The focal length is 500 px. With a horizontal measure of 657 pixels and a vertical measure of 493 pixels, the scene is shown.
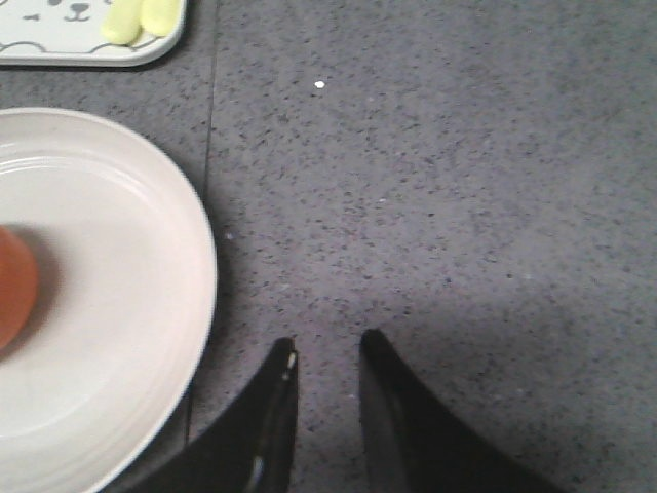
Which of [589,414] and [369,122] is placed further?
[369,122]

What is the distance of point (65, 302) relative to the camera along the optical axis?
0.251 meters

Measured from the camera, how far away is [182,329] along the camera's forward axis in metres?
0.233

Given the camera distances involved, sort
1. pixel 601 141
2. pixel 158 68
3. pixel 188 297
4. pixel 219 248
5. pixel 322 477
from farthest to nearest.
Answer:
pixel 158 68, pixel 601 141, pixel 219 248, pixel 188 297, pixel 322 477

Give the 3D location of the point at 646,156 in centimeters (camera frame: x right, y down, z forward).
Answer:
(18.1, -4.4, 28.8)

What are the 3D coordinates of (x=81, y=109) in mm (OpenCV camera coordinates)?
(-144, -74, 300)

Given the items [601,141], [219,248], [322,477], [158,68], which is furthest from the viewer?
[158,68]

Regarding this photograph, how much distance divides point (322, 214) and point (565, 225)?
0.421 ft

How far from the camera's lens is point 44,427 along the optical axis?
226mm

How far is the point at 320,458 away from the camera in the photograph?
22.2 centimetres

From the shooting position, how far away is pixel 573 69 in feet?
1.033

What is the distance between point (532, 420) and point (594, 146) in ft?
0.523

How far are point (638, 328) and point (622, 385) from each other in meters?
0.030

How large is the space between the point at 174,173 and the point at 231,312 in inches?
2.92

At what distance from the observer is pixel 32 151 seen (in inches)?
10.89

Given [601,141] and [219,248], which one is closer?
[219,248]

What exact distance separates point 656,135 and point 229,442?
31.4 centimetres

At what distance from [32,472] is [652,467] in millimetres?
268

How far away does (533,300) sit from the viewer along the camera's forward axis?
0.826 ft

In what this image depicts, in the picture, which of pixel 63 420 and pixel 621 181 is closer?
pixel 63 420

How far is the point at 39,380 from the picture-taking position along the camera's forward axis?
235 mm

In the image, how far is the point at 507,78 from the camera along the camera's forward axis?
1.023 feet

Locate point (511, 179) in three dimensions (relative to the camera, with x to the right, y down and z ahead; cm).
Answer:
(10.3, -3.1, 28.1)
